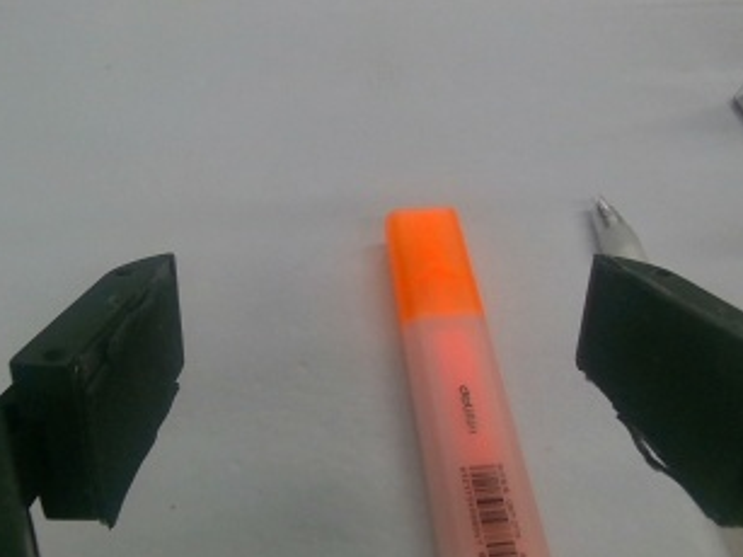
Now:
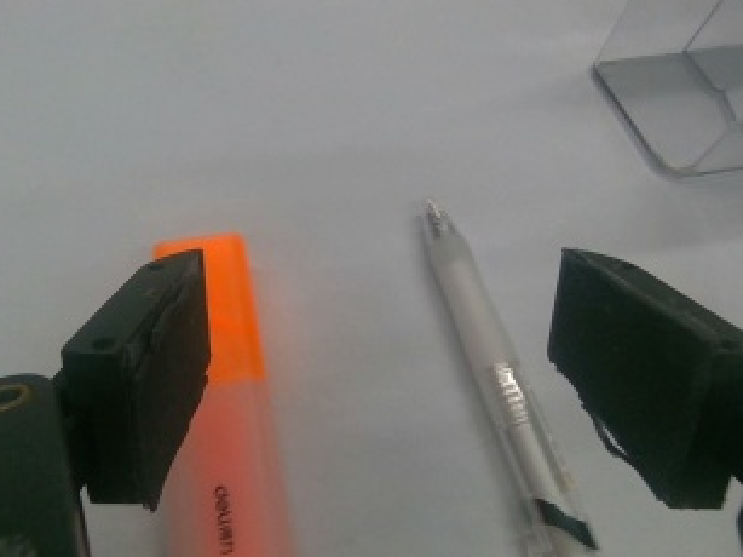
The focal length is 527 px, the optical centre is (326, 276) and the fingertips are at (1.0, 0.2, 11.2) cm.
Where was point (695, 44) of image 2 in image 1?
out of view
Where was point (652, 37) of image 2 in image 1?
out of view
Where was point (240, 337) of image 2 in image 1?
[461, 280]
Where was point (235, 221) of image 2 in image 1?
[443, 199]
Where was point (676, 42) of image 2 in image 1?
out of view
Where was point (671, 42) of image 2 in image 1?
out of view
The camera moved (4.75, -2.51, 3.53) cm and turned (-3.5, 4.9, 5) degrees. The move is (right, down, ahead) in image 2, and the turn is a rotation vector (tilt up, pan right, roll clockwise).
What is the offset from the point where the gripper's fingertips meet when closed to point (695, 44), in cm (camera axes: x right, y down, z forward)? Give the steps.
In image 1: out of view, so can't triangulate
Depth by eye: about 18.4 cm
Right of the camera: about 13.0 cm
Down from the camera: about -8.2 cm
Offset = (right, down, depth) - fingertips = (13.0, -8.2, 18.4) - (1.0, 0.2, 11.2) = (12.0, -8.4, 7.2) cm
Between the fingers? no
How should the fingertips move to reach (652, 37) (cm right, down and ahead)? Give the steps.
In image 1: out of view, so can't triangulate
Depth by eye: about 19.3 cm
Right of the camera: about 12.1 cm
Down from the camera: about -8.8 cm
Offset = (right, down, depth) - fingertips = (12.1, -8.8, 19.3) - (1.0, 0.2, 11.2) = (11.1, -9.0, 8.1) cm
Between the fingers? no
